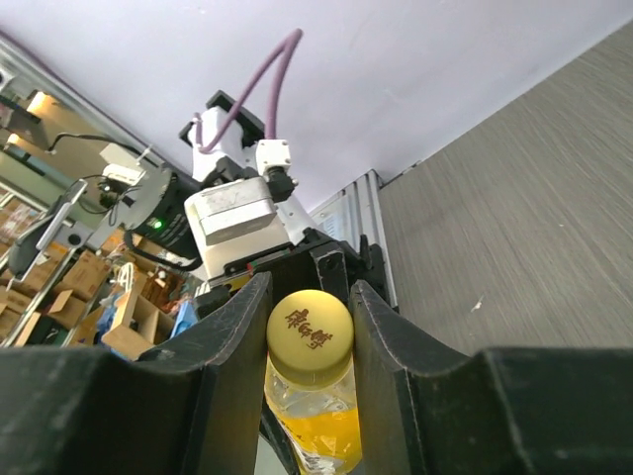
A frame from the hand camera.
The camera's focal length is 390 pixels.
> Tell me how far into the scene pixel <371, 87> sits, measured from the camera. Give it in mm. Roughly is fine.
668 millimeters.
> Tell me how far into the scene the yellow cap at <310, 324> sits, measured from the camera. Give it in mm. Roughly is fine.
123 millimeters.
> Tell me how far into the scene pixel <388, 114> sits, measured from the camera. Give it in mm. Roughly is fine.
698 millimeters.
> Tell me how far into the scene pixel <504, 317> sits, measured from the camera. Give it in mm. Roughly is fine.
407 millimeters.
